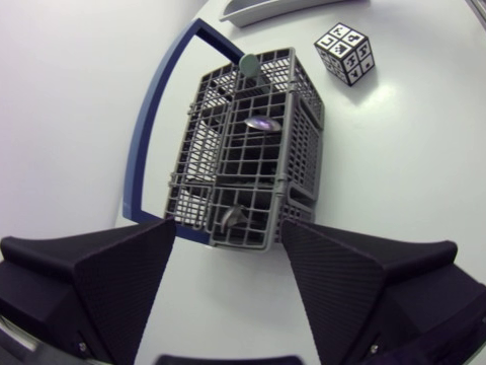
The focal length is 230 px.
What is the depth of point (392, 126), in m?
0.239
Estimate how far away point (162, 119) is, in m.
0.599
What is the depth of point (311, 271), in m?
0.076
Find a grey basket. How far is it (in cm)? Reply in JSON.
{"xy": [248, 167], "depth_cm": 22.5}
